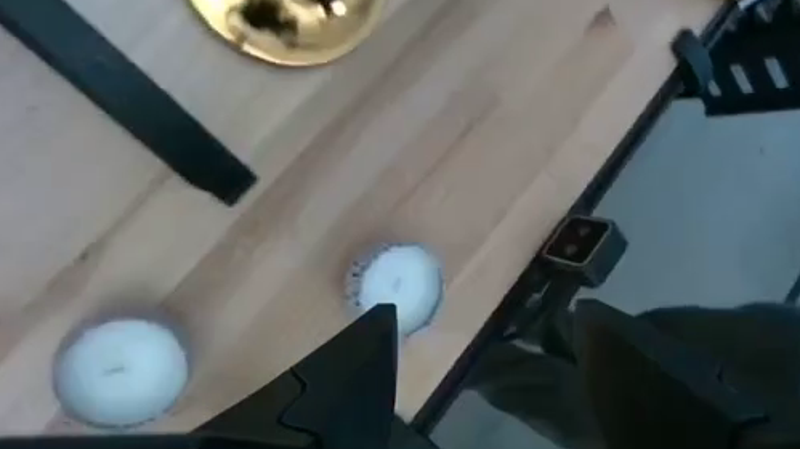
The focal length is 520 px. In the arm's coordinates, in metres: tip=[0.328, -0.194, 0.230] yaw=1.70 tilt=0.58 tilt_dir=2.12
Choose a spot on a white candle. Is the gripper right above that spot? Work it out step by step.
White candle: at (121, 366)
Spot straight below the gripper: (248, 219)
Error right in the picture ≈ -0.071 m
Error up in the picture ≈ -0.066 m
Picture right, in the arm's axes = (cos(yaw), sin(yaw)) = (cos(1.70), sin(1.70)) = (-0.129, 0.992)
Picture up, in the arm's axes = (-sin(yaw), cos(yaw)) = (-0.992, -0.129)
Move = error right × picture right + error up × picture up = -0.071 × (-0.129, 0.992) + (-0.066) × (-0.992, -0.129) = (0.075, -0.062) m
New position = tip + move = (0.328, -0.194) + (0.075, -0.062) = (0.403, -0.256) m
Distance to move = √(0.075² + (-0.062)²) = 0.097 m
Lined up (within 0.02 m)? 0.097 ≥ 0.02, so no
